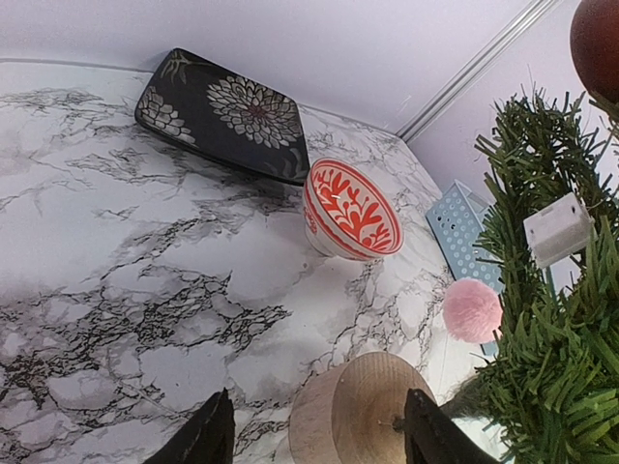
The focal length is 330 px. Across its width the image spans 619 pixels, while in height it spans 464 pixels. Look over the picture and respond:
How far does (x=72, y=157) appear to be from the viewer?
0.21m

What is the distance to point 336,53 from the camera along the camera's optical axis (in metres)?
0.49

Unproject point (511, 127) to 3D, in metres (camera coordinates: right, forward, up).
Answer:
(0.101, 0.141, 0.057)

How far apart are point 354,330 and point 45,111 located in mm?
350

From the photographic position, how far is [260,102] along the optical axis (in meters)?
0.41

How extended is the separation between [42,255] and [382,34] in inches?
22.65

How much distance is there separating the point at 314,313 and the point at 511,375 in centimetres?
18.1

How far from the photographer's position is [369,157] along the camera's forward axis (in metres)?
0.56

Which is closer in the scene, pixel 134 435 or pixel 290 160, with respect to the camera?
pixel 134 435

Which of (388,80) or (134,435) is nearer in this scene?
(134,435)

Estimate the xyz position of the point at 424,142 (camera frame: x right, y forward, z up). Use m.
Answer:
(0.289, 0.813, 0.256)

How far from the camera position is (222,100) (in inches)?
14.48

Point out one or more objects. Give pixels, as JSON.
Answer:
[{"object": "pink pompom", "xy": [472, 309]}]

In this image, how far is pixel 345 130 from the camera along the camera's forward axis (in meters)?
0.56

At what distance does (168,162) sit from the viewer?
27.0 cm

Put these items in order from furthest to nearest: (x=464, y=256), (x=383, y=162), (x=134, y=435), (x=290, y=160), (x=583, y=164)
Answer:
(x=383, y=162) > (x=464, y=256) > (x=290, y=160) > (x=134, y=435) > (x=583, y=164)

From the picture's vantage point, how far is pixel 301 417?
0.19 metres

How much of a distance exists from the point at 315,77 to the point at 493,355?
533 mm
